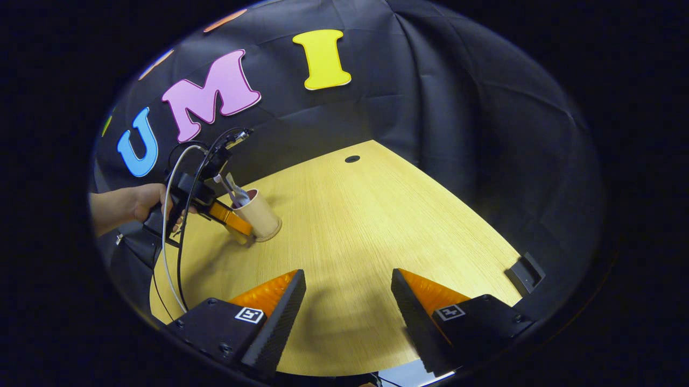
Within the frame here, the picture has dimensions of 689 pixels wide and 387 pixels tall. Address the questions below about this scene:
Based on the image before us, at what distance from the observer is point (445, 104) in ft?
1.438

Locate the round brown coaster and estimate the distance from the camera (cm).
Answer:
[276,230], 35.6 cm

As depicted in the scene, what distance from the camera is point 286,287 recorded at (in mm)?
110

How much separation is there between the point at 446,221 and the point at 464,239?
5.1 cm

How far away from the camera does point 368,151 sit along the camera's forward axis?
22.54 inches

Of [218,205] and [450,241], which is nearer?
[450,241]

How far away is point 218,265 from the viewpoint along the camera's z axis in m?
0.300

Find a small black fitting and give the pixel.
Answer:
(525, 272)

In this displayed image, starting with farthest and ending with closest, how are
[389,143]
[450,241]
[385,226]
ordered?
1. [389,143]
2. [385,226]
3. [450,241]

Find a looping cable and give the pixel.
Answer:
(165,245)

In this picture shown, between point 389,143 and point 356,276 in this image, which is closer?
point 356,276

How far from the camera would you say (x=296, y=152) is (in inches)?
24.10

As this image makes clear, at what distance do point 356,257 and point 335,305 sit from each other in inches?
3.66

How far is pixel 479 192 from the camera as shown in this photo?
51.5 cm

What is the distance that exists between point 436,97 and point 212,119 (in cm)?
77.9

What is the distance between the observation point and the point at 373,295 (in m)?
0.198

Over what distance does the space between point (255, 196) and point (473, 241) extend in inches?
15.90

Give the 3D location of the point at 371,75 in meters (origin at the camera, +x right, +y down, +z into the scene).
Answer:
(0.094, -0.489, 0.453)

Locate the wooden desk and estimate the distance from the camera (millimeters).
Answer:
(377, 226), 300 millimeters

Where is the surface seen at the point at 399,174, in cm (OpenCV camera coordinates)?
(13.6, -6.9, 41.5)

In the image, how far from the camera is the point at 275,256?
29.7cm
